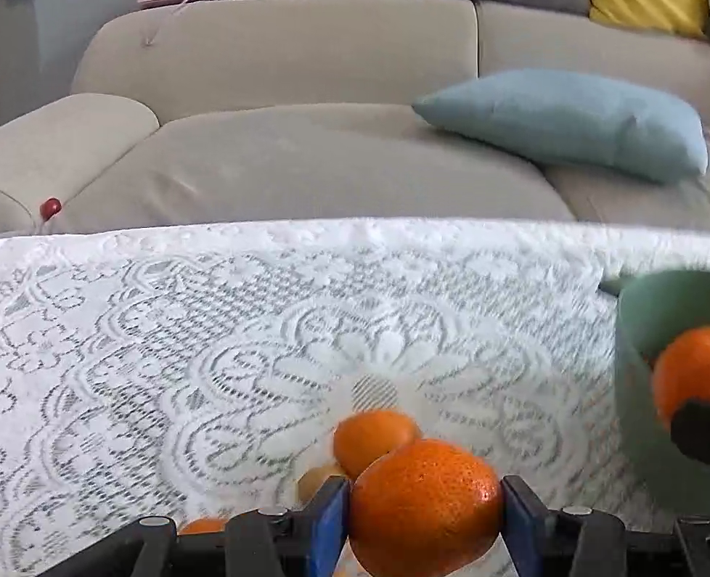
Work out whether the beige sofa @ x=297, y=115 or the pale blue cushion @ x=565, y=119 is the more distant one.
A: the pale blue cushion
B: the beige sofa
B
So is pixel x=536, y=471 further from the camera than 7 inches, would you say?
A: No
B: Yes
B
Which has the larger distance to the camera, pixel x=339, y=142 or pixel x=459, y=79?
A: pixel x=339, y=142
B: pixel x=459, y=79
B
